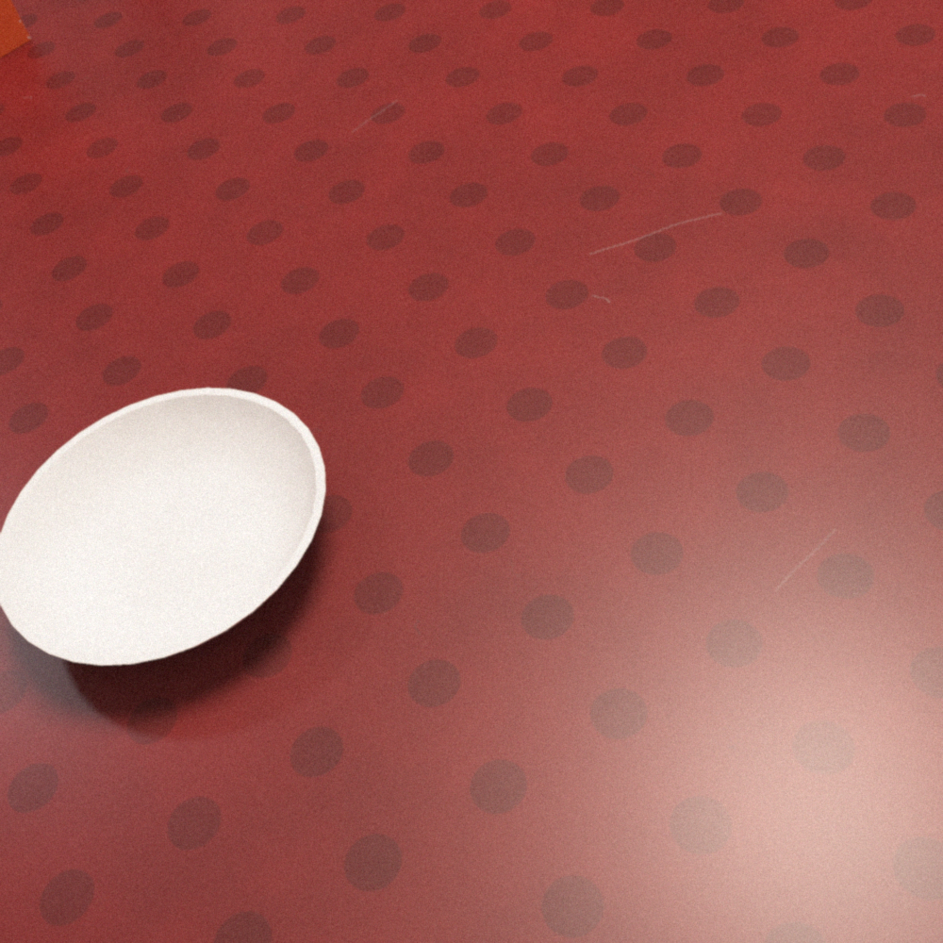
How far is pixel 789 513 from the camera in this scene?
1.267 ft

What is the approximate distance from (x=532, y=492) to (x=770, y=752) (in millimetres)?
119

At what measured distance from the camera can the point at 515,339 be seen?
1.509ft

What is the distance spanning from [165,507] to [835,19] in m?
0.363

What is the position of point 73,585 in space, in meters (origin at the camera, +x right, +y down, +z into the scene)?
(-0.135, 0.038, 0.418)

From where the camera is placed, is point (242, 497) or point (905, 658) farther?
point (242, 497)

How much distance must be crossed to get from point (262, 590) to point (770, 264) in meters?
0.221

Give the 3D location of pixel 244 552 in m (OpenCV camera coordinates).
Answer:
(-0.076, 0.027, 0.415)

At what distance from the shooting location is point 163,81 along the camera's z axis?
63.2 cm

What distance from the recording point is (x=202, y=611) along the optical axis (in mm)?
402

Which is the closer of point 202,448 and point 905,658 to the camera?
point 905,658

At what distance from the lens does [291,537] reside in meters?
0.407

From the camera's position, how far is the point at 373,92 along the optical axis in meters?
0.586

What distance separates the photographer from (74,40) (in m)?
0.679

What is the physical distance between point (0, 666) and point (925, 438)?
1.019 ft

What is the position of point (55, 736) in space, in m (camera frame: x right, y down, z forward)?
(-0.131, 0.083, 0.388)

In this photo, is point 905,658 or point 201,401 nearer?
point 905,658

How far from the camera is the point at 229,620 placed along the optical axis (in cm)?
37.6

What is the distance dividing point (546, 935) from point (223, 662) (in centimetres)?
13.7

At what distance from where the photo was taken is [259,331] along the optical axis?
492 mm

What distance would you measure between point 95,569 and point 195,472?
4.9 centimetres
